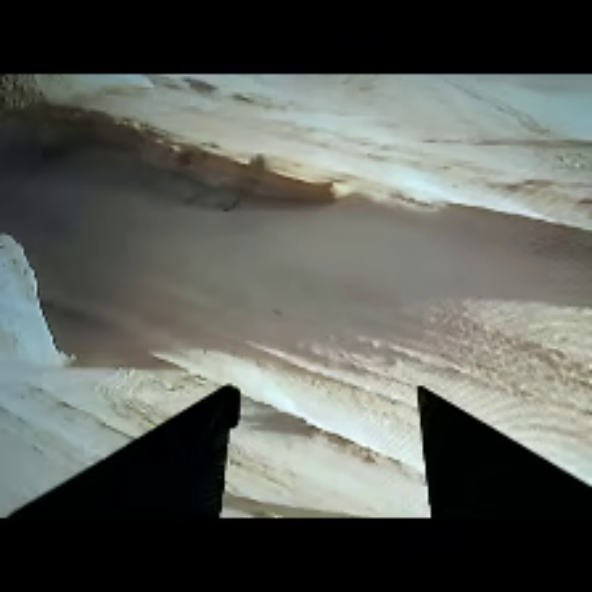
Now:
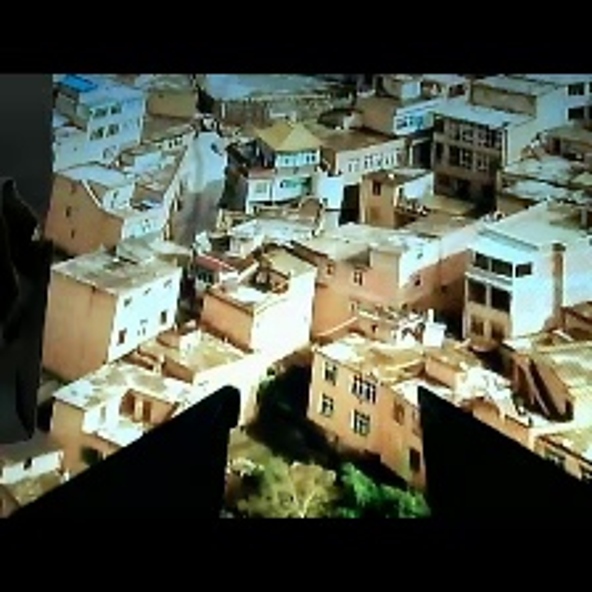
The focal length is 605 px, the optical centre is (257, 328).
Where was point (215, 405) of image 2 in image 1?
on the gripper
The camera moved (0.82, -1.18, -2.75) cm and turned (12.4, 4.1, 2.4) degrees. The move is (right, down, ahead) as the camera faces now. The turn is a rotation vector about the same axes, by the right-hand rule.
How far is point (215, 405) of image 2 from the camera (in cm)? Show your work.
Same point in image 1: it moves with the camera, so can't triangulate
Depth ≈ 15.0 cm
